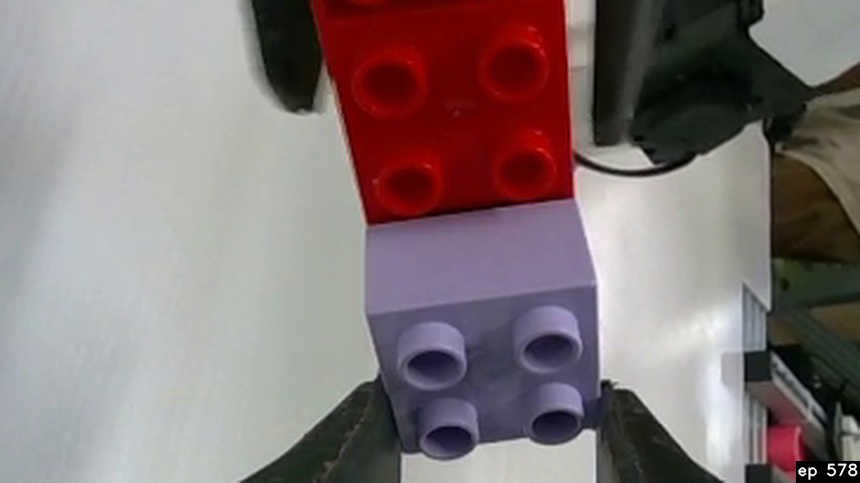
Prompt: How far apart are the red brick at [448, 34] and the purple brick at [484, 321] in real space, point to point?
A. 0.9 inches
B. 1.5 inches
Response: B. 1.5 inches

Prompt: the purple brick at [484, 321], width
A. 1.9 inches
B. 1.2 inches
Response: B. 1.2 inches

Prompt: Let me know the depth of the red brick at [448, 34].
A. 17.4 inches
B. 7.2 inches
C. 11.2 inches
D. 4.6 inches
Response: D. 4.6 inches

